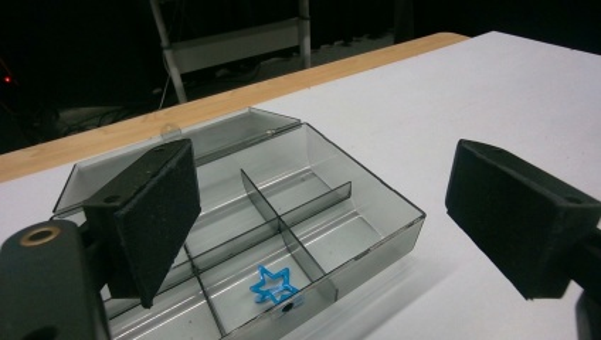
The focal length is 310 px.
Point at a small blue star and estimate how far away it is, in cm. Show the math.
Location: (270, 293)
Edges: (256, 283), (295, 287)
Apparent size = √((295 − 256)² + (287 − 283)²) = 39 px
Real size ≈ 2.4 cm
Depth = focal length × real size / apparent size = 310 × 2.4 / 39 = 19.1 cm
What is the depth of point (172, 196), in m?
0.083
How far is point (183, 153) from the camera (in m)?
0.090
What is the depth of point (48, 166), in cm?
32.3
